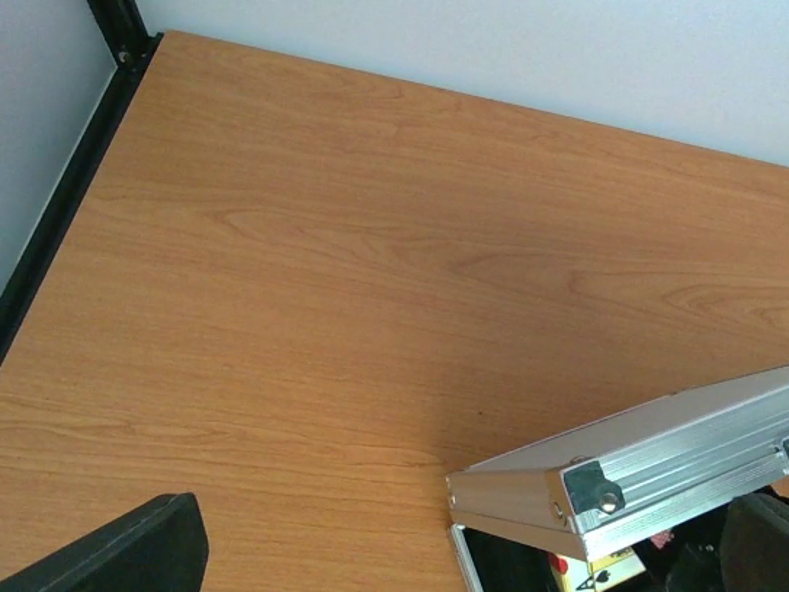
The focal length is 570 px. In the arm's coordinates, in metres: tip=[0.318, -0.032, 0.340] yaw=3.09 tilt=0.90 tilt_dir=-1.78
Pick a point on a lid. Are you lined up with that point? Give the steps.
Lid: at (698, 437)
Where the gripper would land if it went straight down: (372, 579)
Error right in the picture ~ 0.103 m
Error up in the picture ~ 0.041 m
Picture right, in the arm's axes = (cos(yaw), sin(yaw)) = (cos(3.09), sin(3.09)) = (-0.999, 0.052)
Picture up, in the arm's axes = (-sin(yaw), cos(yaw)) = (-0.052, -0.999)
Move = error right * picture right + error up * picture up = 0.103 * (-0.999, 0.052) + 0.041 * (-0.052, -0.999) = (-0.105, -0.036) m
Target = tip + move = (0.318, -0.032) + (-0.105, -0.036) = (0.213, -0.068) m
Distance to move = sqrt((-0.105)**2 + (-0.036)**2) = 0.111 m
Lined up (within 0.02 m)? 0.111 >= 0.02, so no
